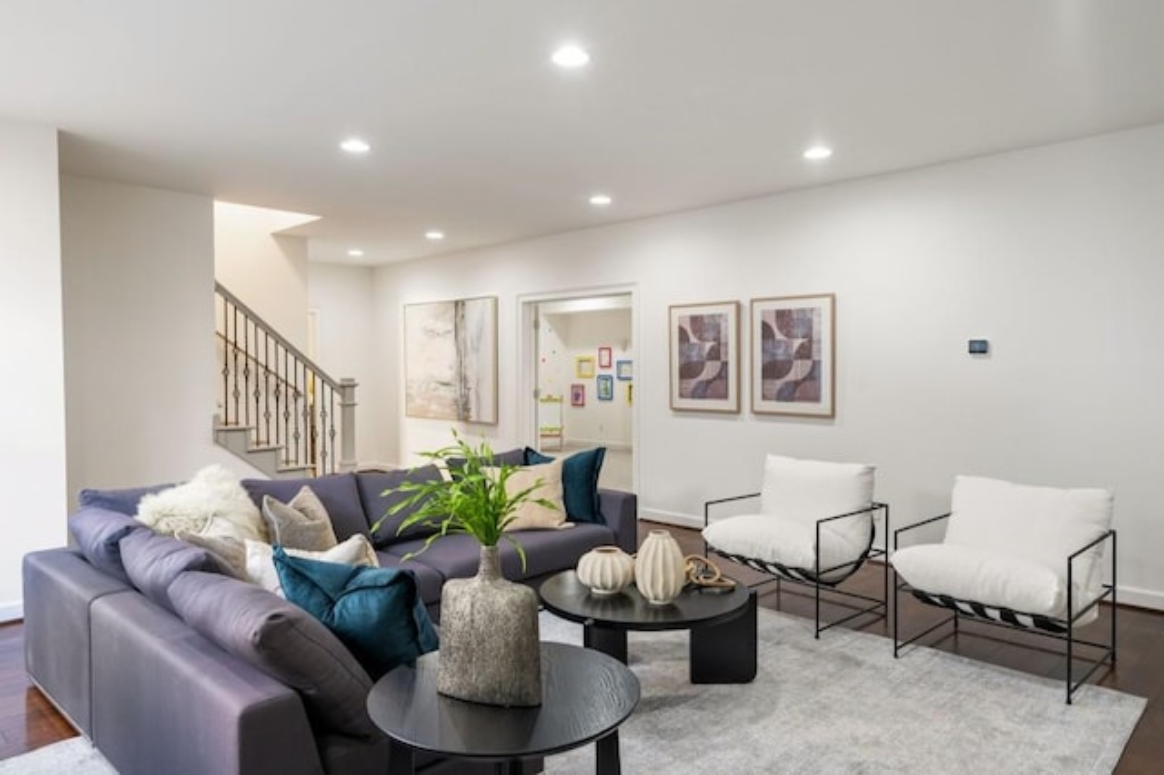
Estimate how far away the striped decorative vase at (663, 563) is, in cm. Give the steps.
Opposite edges: (660, 529), (660, 606)
Physical size ≈ 30.3 cm
Size in pixels = 606 - 529 = 77 px
Focal length ≈ 760 px
Distance from the camera = focal length × physical size / size in pixels = 760 × 30.3 / 77 = 299.1 cm
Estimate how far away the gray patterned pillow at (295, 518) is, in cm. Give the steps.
Opposite edges: (263, 517), (330, 517)
Physical size ≈ 28.7 cm
Size in pixels = 330 - 263 = 67 px
Distance from the camera = focal length × physical size / size in pixels = 760 × 28.7 / 67 = 325.6 cm
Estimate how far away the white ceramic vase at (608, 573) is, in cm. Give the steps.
Opposite edges: (575, 570), (634, 570)
Physical size ≈ 24.1 cm
Size in pixels = 634 - 575 = 59 px
Distance from the camera = focal length × physical size / size in pixels = 760 × 24.1 / 59 = 310.4 cm
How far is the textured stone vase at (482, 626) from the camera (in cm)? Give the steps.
Opposite edges: (489, 545), (489, 705)
Physical size ≈ 36.9 cm
Size in pixels = 705 - 545 = 160 px
Distance from the camera = focal length × physical size / size in pixels = 760 × 36.9 / 160 = 175.3 cm
